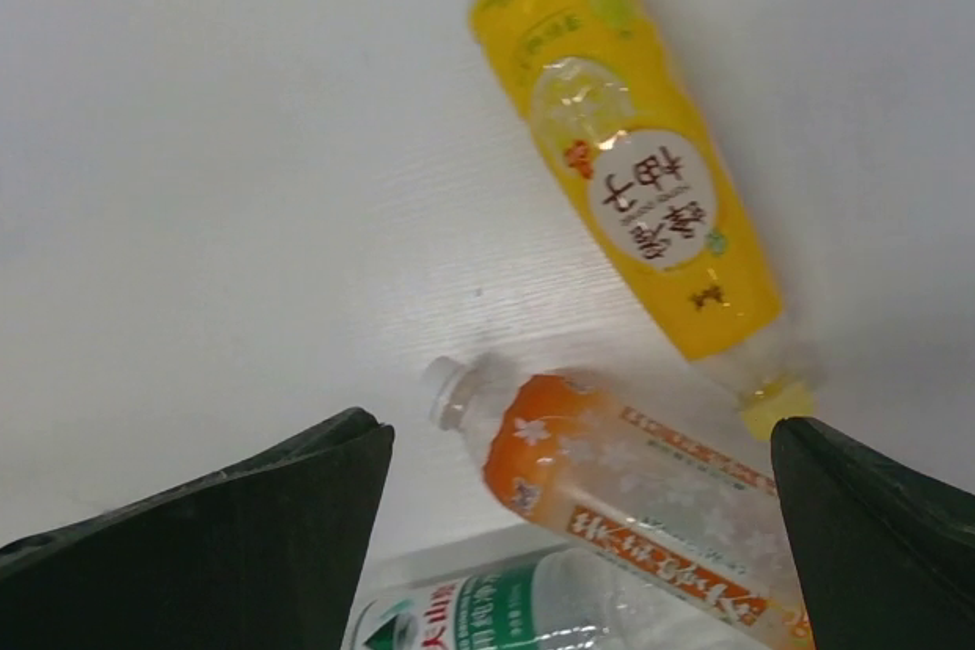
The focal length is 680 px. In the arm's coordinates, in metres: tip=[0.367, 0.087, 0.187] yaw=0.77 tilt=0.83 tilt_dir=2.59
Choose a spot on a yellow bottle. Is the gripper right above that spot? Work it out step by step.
Yellow bottle: at (562, 27)
Going straight down, the gripper lands at: (676, 355)
Error right in the image ≈ -0.036 m
Error up in the image ≈ 0.127 m
Image right, in the arm's axes = (cos(yaw), sin(yaw)) = (cos(0.77), sin(0.77)) = (0.718, 0.696)
Image up, in the arm's axes = (-sin(yaw), cos(yaw)) = (-0.696, 0.718)
Move = error right · image right + error up · image up = -0.036 · (0.718, 0.696) + 0.127 · (-0.696, 0.718) = (-0.114, 0.066) m
New position = tip + move = (0.367, 0.087) + (-0.114, 0.066) = (0.253, 0.153) m
Distance to move = √((-0.114)² + 0.066²) = 0.132 m
Lined up (within 0.02 m)? 0.132 ≥ 0.02, so no
